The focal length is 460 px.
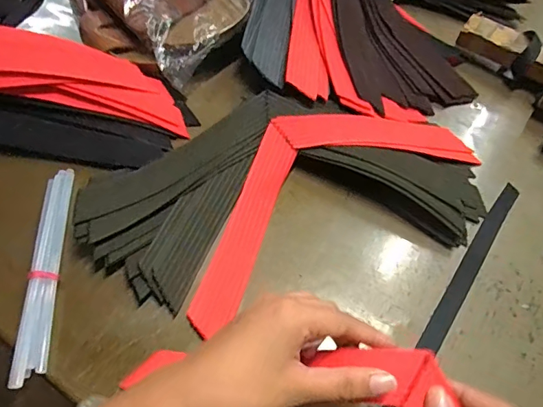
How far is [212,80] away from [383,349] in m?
0.349

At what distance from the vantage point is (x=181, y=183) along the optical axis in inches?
16.35

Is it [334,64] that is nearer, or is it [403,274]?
[403,274]

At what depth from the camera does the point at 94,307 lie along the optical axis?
0.366 metres

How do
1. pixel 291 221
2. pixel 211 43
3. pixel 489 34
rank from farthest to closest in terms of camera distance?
1. pixel 489 34
2. pixel 211 43
3. pixel 291 221

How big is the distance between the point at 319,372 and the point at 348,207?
8.11 inches

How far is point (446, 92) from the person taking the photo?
1.690 ft

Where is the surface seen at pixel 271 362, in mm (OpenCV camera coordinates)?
(0, 88, 253)

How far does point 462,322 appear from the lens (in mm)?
379

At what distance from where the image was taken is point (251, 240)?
0.406 m

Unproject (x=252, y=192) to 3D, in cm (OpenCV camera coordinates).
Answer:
(-1.7, -1.0, 42.2)

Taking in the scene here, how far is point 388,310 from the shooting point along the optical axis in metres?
0.381

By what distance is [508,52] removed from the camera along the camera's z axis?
516 mm

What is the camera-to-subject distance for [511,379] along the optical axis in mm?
355

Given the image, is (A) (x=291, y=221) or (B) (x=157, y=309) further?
(A) (x=291, y=221)

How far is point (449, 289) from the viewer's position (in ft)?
1.293

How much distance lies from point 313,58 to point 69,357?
1.137 ft

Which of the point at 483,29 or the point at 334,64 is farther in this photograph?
the point at 483,29

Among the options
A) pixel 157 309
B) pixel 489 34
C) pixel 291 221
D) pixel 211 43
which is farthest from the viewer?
pixel 489 34

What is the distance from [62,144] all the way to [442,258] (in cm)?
37.4

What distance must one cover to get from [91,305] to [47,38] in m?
0.270

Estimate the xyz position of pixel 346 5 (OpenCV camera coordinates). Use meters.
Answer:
(0.077, -0.204, 0.474)

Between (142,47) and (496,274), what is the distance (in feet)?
1.351
